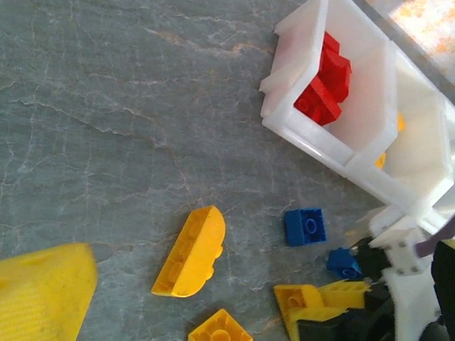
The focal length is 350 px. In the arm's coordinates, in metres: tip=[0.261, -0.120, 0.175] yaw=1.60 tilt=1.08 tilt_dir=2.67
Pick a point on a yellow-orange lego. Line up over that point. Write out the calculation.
Yellow-orange lego: pixel (223, 325)
Spot straight below the gripper: (83, 275)
Error right in the picture ≈ 0.096 m
Error up in the picture ≈ -0.032 m
Picture right, in the arm's axes = (cos(yaw), sin(yaw)) = (cos(1.60), sin(1.60)) = (-0.029, 1.000)
Picture up, in the arm's axes = (-sin(yaw), cos(yaw)) = (-1.000, -0.029)
Move = error right × picture right + error up × picture up = 0.096 × (-0.029, 1.000) + (-0.032) × (-1.000, -0.029) = (0.029, 0.097) m
New position = tip + move = (0.261, -0.120) + (0.029, 0.097) = (0.290, -0.023) m
Length of the move = √(0.029² + 0.097²) = 0.101 m
Lined up before moving (within 0.02 m)? 0.101 ≥ 0.02, so no
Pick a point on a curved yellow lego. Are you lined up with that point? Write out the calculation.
Curved yellow lego: pixel (186, 270)
Spot straight below the gripper: (83, 275)
Error right in the picture ≈ 0.052 m
Error up in the picture ≈ 0.003 m
Picture right, in the arm's axes = (cos(yaw), sin(yaw)) = (cos(1.60), sin(1.60)) = (-0.029, 1.000)
Picture up, in the arm's axes = (-sin(yaw), cos(yaw)) = (-1.000, -0.029)
Move = error right × picture right + error up × picture up = 0.052 × (-0.029, 1.000) + 0.003 × (-1.000, -0.029) = (-0.005, 0.052) m
New position = tip + move = (0.261, -0.120) + (-0.005, 0.052) = (0.256, -0.068) m
Length of the move = √((-0.005)² + 0.052²) = 0.052 m
Lined up (within 0.02 m)? 0.052 ≥ 0.02, so no
